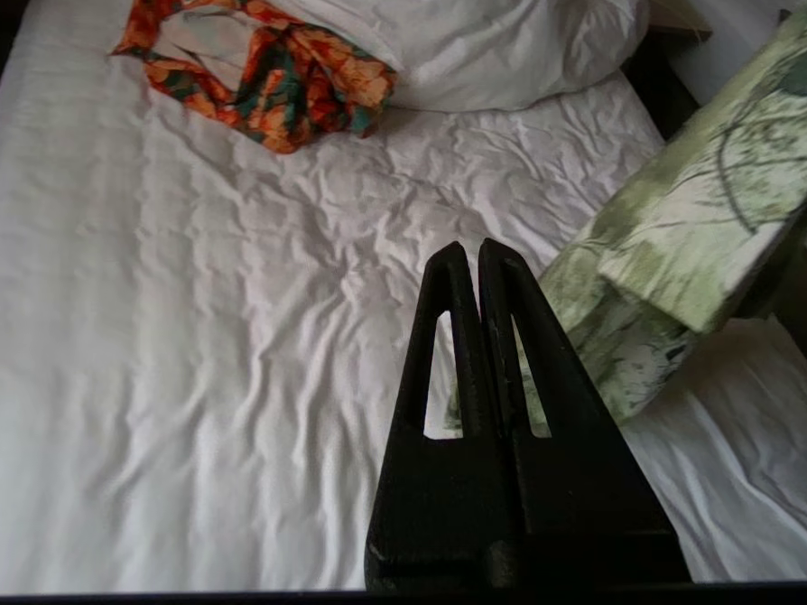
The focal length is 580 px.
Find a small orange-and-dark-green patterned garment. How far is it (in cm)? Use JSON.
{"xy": [254, 58], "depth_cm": 85.9}
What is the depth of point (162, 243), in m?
0.755
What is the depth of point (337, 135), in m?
0.958
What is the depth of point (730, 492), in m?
0.700
